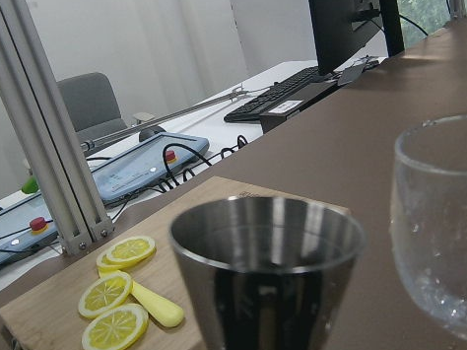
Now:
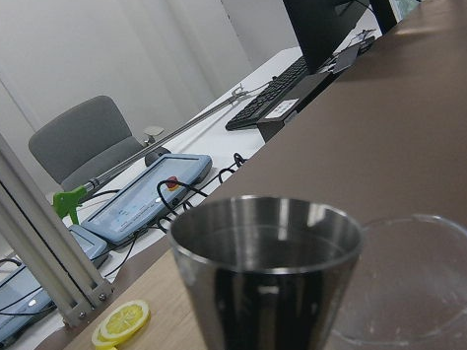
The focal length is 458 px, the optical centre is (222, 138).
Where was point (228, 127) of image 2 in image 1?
[226, 119]
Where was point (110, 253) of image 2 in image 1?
hidden
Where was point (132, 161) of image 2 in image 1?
[126, 133]
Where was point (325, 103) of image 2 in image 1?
[332, 104]
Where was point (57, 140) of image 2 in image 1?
hidden
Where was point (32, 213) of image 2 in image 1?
[57, 137]
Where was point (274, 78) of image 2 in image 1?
[276, 83]
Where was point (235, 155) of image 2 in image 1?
[239, 137]
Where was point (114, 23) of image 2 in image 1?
[122, 6]
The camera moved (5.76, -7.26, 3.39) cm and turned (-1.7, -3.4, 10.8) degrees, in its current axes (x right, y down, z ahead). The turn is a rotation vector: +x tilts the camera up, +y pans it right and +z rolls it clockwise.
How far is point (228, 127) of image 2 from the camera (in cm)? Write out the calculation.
Match in image 1: (226, 119)
Lens distortion: small
Corrected for the turn = (226, 119) rotated by (1.7, 3.4, -10.8) degrees = (248, 102)
Parallax in y = 102 − 127 = -25 px
Pixels from centre = 102 − 138 = -36 px
Depth = (focal length × move down − pixels from centre × move ahead) / parallax = (458 × (-7.26) − (-36) × 3.39) / (-25) = (-3325.08 − (-122.04)) / (-25) = -3203.04 / (-25) = 128.1 cm
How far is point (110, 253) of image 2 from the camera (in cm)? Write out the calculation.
Match in image 1: hidden, so can't triangulate
Estimated depth ≈ 94.8 cm
